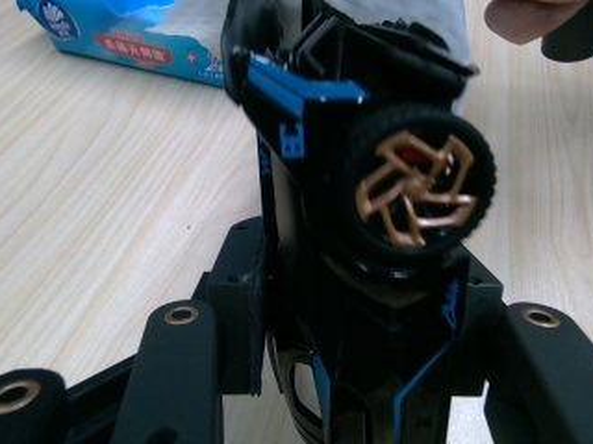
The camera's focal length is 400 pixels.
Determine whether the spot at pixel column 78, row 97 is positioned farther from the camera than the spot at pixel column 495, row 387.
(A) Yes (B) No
(A) Yes
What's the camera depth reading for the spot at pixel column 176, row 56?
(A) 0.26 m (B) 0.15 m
(A) 0.26 m
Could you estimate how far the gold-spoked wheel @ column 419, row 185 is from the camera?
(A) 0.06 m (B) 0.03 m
(A) 0.06 m
